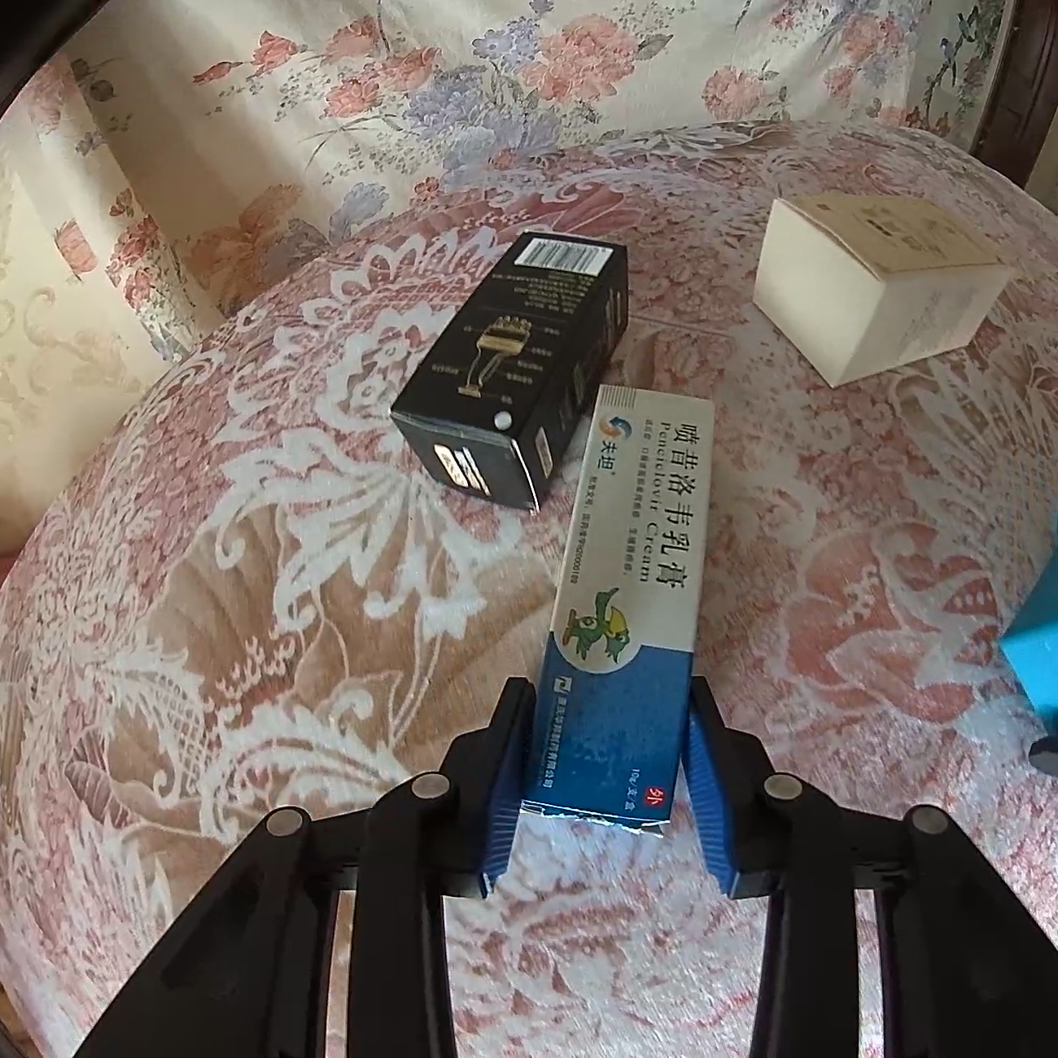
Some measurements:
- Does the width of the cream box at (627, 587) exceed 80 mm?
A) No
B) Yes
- A) No
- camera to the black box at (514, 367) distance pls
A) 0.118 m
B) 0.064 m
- A) 0.118 m
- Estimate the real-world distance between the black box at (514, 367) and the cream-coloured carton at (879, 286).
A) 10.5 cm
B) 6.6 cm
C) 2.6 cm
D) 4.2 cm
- A) 10.5 cm
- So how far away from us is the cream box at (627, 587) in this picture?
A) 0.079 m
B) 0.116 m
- B) 0.116 m
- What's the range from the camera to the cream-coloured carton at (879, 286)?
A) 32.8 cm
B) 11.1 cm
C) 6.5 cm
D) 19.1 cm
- B) 11.1 cm
